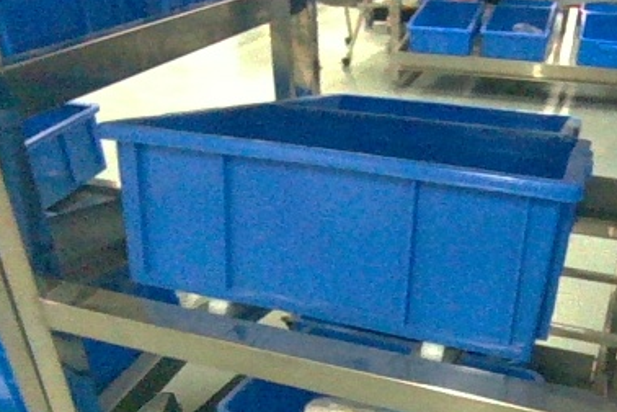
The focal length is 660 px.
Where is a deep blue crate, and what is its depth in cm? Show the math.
Location: (351, 219)
Opposite edges: (119, 161), (563, 253)
Span in the image = sqrt((563 - 119)**2 + (253 - 161)**2) = 453 px
Real span ~ 44.8 cm
Distance = focal length * real span / span in the image = 660 * 44.8 / 453 = 65.3 cm
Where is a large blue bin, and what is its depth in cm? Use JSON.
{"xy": [66, 154], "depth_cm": 156.8}
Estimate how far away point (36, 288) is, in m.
0.688
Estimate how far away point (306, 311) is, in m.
0.660
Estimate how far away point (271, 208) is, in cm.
62.8
